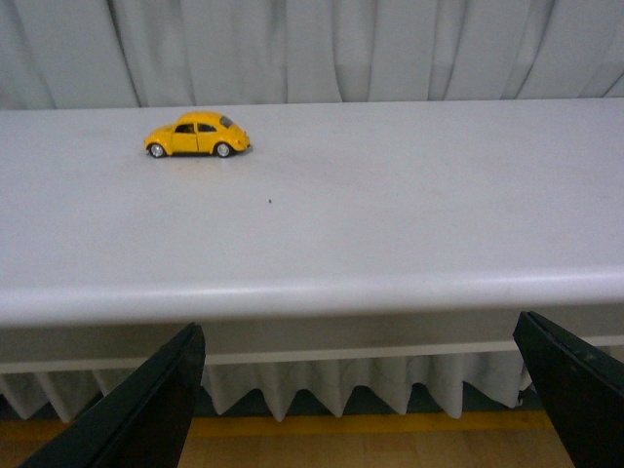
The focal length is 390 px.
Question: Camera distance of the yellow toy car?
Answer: 45.5 centimetres

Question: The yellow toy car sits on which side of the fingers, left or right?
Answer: Left

